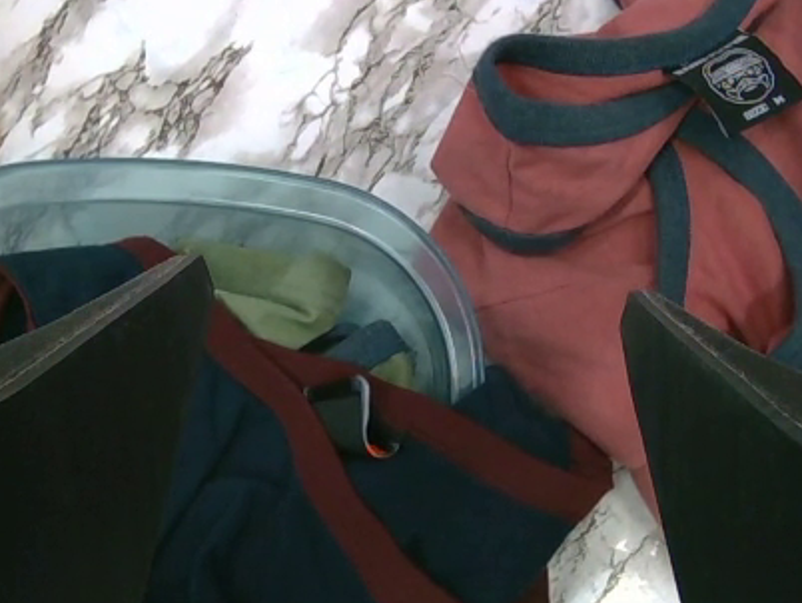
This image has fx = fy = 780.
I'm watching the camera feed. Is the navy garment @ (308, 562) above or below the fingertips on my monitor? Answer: Below
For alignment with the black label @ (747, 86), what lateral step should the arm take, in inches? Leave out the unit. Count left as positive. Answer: -4.8
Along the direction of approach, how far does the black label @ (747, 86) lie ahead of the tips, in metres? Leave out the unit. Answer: 0.141
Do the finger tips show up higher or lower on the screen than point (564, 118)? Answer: Lower
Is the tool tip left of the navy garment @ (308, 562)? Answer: No
